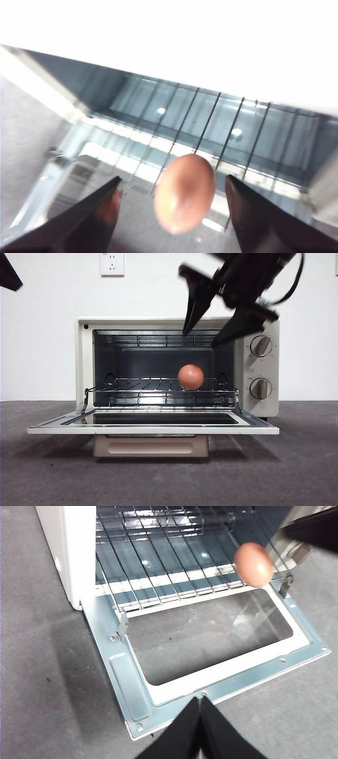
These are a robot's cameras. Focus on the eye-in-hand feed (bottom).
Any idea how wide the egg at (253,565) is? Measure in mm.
roughly 41 mm
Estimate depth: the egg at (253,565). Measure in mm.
roughly 311 mm
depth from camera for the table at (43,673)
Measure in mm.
roughly 298 mm
